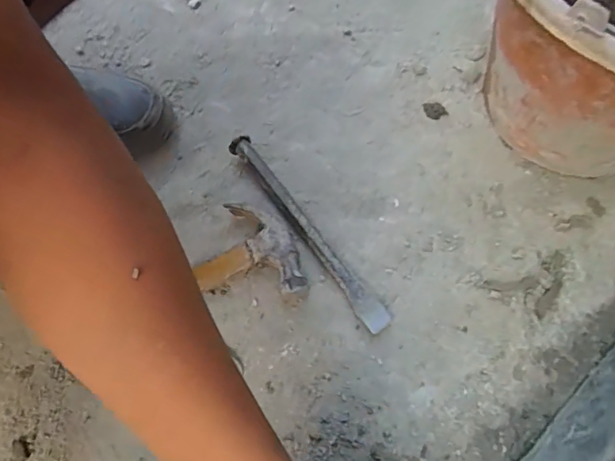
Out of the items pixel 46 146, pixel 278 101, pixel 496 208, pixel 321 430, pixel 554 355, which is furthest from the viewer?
pixel 278 101

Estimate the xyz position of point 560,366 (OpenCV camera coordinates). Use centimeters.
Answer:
(22.5, 12.1, 41.0)

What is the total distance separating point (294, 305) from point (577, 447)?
0.779 ft

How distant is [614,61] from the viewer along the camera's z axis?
0.964 ft

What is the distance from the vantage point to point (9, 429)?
0.419 metres

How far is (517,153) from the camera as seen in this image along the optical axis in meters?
0.485

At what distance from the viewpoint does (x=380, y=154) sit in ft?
1.564

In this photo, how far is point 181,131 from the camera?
539 mm

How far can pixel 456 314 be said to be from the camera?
0.415 meters

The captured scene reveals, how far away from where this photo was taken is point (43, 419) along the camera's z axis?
1.376ft

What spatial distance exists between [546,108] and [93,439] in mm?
485

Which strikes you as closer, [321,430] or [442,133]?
[321,430]

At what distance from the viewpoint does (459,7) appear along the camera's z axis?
1.906ft

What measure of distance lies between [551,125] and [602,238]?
133mm

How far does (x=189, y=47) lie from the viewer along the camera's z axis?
0.569 meters

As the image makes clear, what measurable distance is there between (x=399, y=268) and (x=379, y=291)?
30mm

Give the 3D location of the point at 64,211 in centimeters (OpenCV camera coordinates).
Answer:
(-11.1, -0.9, 21.1)

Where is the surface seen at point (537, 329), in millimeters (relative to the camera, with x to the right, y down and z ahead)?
(208, 89, 417)

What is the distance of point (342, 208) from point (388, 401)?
18.1 centimetres

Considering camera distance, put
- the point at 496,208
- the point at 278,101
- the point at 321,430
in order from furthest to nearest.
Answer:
the point at 278,101 > the point at 496,208 > the point at 321,430

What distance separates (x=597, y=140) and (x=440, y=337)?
21.8cm

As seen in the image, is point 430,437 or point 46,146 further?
point 430,437
